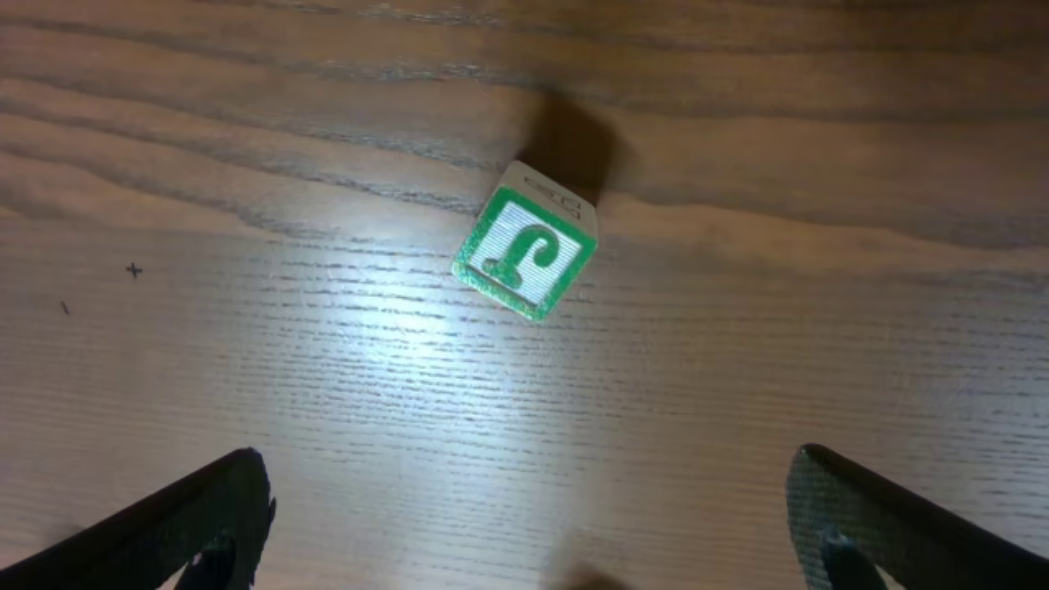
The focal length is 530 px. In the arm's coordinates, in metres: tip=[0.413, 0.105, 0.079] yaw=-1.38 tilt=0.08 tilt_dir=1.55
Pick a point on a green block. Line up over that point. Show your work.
Green block: at (525, 251)
Where the gripper would land: (537, 331)
Gap right in the image ≈ -0.003 m
Gap up in the image ≈ 0.024 m
Image right, in the arm's axes = (cos(yaw), sin(yaw)) = (cos(-1.38), sin(-1.38)) = (0.190, -0.982)
Image up, in the arm's axes = (-sin(yaw), cos(yaw)) = (0.982, 0.190)
Move = gap right · image right + gap up · image up = -0.003 · (0.190, -0.982) + 0.024 · (0.982, 0.190) = (0.023, 0.008) m
New position = tip + move = (0.413, 0.105) + (0.023, 0.008) = (0.436, 0.113) m
Length of the move = √(0.023² + 0.008²) = 0.024 m
Lined up before moving (within 0.02 m)? 0.024 ≥ 0.02, so no
